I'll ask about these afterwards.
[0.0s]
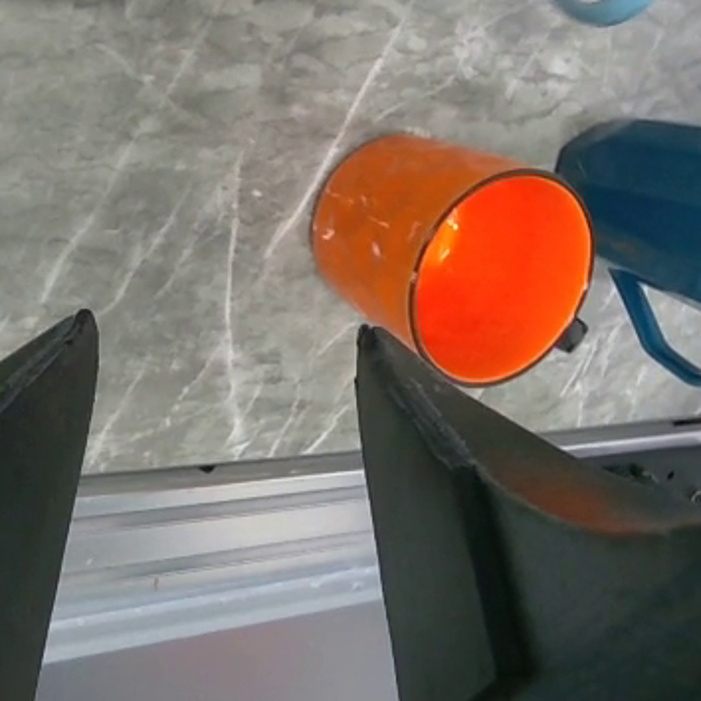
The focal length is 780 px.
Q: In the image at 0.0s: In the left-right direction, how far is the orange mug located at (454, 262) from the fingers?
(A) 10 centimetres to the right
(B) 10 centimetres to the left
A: (A)
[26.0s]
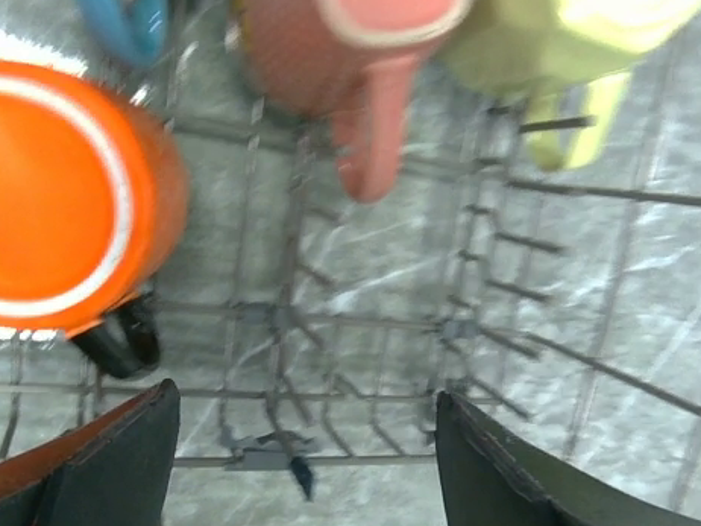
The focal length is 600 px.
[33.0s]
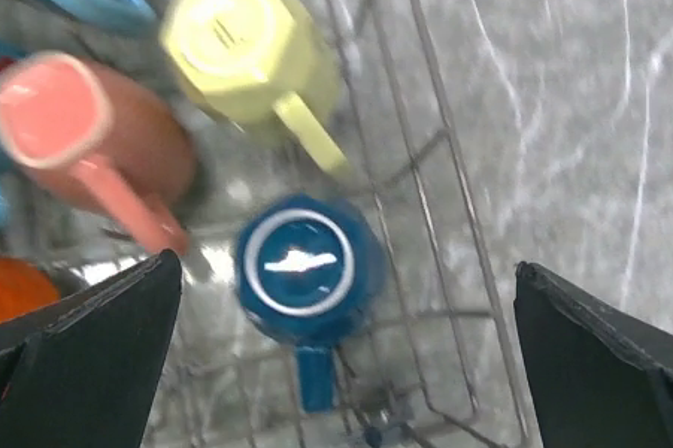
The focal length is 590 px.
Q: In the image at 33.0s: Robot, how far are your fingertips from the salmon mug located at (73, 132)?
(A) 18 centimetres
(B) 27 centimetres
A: (A)
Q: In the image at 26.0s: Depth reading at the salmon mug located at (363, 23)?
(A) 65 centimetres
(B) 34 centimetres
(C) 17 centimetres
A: (C)
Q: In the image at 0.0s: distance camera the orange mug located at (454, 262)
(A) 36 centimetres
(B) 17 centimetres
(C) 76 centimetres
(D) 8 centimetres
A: (A)
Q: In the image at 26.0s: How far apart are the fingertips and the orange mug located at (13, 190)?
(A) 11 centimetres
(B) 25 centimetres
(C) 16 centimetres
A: (A)
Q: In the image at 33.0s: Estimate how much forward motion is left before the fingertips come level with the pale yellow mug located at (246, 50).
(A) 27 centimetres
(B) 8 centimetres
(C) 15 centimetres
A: (C)
